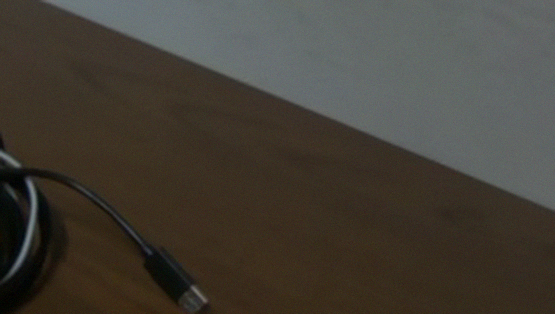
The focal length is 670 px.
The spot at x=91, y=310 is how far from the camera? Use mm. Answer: 337 millimeters
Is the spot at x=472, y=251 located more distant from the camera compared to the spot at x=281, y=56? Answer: No
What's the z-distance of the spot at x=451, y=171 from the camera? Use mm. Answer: 604 millimeters
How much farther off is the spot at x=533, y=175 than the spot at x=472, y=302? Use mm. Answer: 160 millimeters
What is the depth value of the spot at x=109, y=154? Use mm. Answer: 471 millimeters
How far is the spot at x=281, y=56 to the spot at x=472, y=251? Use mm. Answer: 257 millimeters
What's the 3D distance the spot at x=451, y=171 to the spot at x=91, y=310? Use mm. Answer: 374 millimeters
